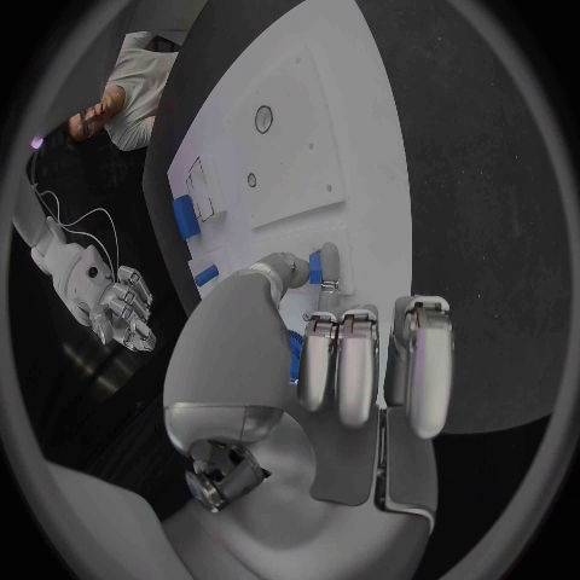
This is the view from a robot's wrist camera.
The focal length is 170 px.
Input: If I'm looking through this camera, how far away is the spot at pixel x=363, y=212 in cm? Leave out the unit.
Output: 11.3
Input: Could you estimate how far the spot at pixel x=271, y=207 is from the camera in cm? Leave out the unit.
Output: 14.9
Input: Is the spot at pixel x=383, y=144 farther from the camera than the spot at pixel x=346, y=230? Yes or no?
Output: No.
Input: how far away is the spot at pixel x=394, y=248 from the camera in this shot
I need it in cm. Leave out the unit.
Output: 11.0
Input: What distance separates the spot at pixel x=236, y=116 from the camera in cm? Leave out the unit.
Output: 12.6
